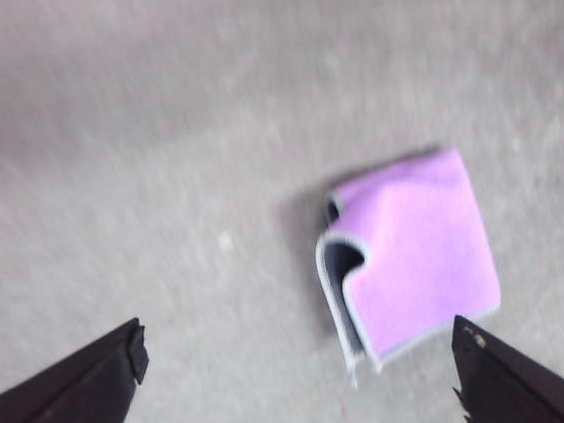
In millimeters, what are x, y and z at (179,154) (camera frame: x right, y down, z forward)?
(-64, -36, 292)

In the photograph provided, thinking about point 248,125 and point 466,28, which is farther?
point 466,28

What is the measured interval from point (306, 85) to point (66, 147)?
157 millimetres

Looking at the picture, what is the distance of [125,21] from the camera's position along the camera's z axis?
0.927 ft

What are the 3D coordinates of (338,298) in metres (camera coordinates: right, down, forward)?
(0.038, 0.059, 0.305)

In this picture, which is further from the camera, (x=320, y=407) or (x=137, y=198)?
(x=320, y=407)

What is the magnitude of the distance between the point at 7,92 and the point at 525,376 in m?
0.283

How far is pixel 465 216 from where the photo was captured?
33.3 centimetres

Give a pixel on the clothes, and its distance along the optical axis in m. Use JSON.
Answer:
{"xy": [412, 254], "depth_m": 0.324}

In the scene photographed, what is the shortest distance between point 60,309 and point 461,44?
33.9 cm

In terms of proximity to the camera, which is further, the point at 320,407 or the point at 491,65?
the point at 491,65

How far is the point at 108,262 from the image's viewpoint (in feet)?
0.915

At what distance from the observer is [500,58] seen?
36.9cm

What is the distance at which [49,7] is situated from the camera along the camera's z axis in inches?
10.62

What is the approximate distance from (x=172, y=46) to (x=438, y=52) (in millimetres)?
198

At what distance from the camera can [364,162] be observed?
33.2 centimetres

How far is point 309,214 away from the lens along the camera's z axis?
31.9 cm

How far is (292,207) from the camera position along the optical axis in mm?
315
